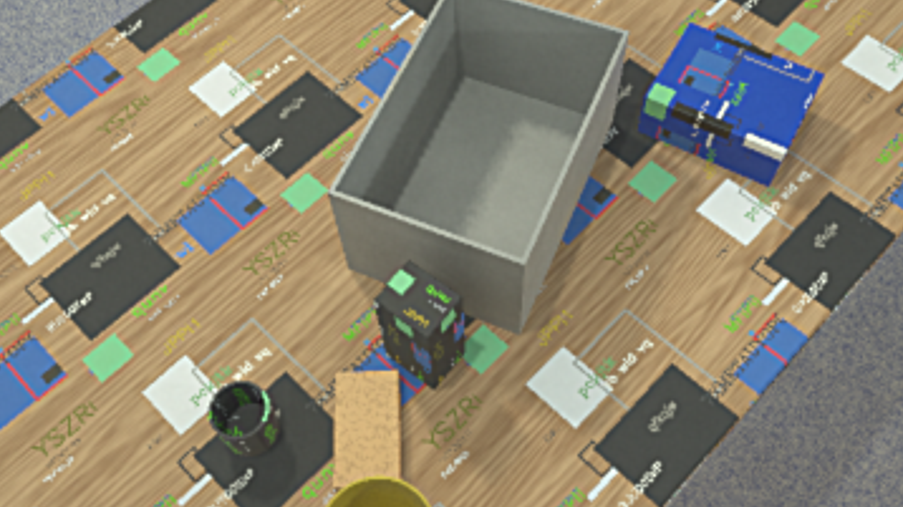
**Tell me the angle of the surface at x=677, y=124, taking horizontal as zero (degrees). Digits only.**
89

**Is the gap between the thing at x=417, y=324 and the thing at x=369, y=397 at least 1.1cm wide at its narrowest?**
no

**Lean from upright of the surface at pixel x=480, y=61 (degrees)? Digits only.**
0

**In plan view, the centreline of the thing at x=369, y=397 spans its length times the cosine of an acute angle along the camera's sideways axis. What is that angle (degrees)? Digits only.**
88

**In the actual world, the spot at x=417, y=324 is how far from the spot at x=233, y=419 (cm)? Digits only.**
15.2

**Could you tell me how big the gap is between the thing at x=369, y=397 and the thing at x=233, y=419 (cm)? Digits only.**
3.8

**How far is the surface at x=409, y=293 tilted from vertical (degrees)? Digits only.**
90

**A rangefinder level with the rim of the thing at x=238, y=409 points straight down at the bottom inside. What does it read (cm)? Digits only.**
3.5

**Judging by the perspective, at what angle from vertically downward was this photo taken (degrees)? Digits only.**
28

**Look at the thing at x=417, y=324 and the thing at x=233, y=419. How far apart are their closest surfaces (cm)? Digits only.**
8.0

